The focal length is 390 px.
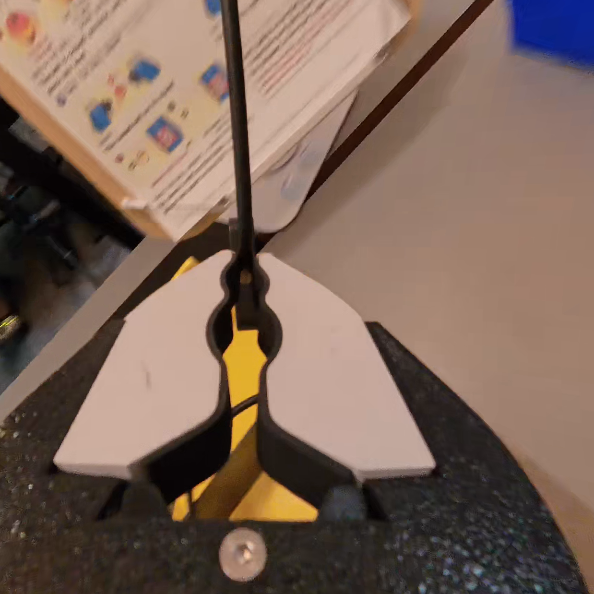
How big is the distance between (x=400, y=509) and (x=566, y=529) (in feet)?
0.965

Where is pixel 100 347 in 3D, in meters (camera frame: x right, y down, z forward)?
(-0.045, 0.011, 0.081)

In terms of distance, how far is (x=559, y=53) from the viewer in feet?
1.312

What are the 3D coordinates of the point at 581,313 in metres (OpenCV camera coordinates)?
(0.207, 0.012, 0.324)

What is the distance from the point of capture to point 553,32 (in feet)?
1.262

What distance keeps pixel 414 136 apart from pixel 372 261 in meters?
0.152

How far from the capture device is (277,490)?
34.2cm

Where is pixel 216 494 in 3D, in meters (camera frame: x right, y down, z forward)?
(-0.074, 0.170, 0.327)

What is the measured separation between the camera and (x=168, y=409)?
0.229 ft

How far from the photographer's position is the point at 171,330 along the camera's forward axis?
0.088 metres

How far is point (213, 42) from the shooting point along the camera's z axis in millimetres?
313

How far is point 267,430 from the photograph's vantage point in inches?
2.79

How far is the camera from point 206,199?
35.3 centimetres

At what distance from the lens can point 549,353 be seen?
1.054 ft
